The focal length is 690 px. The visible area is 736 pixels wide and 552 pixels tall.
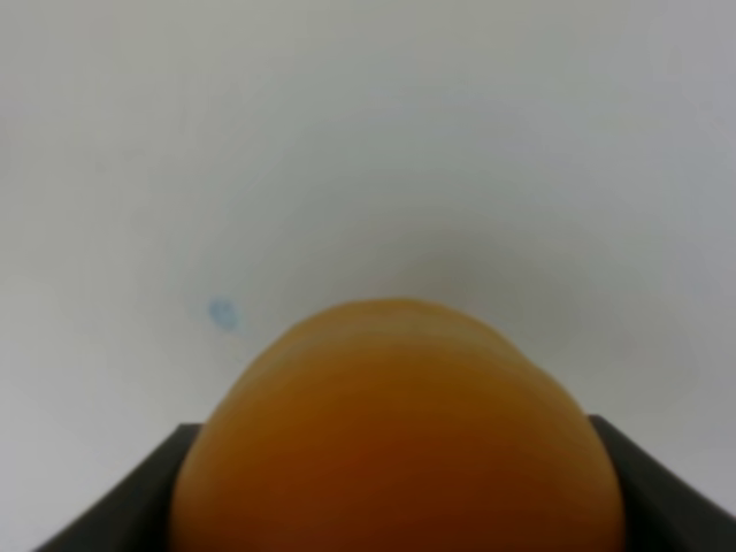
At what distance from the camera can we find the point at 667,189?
0.16 m

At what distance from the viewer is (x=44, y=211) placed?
148 mm

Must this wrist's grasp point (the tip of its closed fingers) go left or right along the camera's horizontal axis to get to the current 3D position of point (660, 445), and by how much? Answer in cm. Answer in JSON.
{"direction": "right", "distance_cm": 3.9}

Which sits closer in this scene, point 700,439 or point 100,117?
point 100,117

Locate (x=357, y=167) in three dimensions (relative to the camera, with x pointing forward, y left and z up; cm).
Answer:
(15.0, 0.2, 2.4)

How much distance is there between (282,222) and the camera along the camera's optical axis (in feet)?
0.50

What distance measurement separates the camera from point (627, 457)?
11.4cm

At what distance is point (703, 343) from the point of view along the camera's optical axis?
0.16 m

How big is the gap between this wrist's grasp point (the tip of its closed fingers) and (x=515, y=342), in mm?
53

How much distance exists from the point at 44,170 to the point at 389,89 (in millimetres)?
74

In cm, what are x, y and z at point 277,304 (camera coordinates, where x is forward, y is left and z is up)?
(15.5, 2.0, -0.5)

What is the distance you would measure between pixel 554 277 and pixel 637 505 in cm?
6.3

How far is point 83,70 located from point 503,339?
0.342ft

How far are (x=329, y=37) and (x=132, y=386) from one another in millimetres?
88

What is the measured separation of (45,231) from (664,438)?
0.413ft

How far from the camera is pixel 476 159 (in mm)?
151

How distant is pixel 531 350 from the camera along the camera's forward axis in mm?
162

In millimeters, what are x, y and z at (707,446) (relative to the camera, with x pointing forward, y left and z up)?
(169, -82, -40)

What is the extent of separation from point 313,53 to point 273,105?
0.01 metres

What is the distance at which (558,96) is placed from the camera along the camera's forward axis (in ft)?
0.49

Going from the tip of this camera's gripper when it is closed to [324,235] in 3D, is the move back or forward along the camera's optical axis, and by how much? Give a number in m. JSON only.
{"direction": "forward", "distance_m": 0.033}

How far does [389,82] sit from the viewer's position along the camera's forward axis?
0.481 ft

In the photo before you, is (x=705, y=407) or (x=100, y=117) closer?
(x=100, y=117)

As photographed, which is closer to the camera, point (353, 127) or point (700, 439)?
point (353, 127)

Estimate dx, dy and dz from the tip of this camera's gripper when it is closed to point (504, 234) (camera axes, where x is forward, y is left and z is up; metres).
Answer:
(0.036, -0.026, 0.041)
